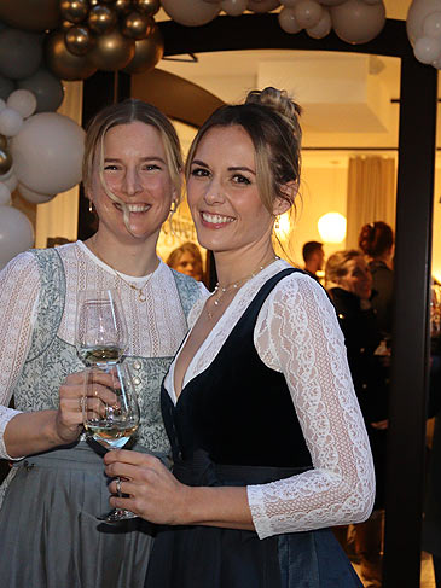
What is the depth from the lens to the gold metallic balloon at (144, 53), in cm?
425.4
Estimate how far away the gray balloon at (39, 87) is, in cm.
418.8
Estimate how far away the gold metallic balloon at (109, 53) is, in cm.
401.2
